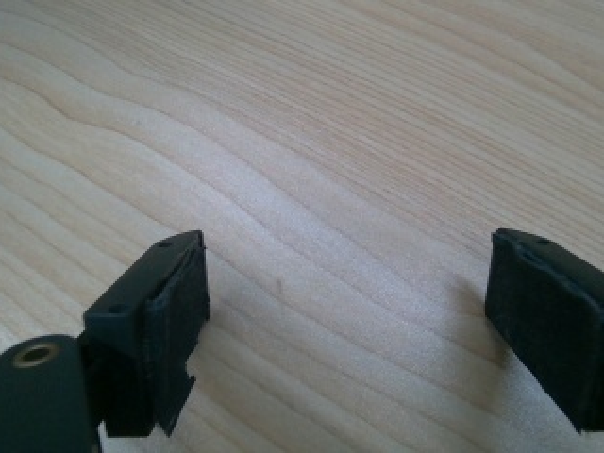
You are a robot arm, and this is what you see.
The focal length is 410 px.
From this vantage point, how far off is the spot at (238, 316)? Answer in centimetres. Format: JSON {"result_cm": 10.4}
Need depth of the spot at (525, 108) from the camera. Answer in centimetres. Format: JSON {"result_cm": 13.9}
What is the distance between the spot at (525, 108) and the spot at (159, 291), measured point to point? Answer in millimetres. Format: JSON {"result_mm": 134}
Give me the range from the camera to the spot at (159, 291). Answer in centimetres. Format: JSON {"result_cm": 6.8}
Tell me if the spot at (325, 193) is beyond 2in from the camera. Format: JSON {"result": true}
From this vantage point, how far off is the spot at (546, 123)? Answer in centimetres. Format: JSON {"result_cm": 13.5}
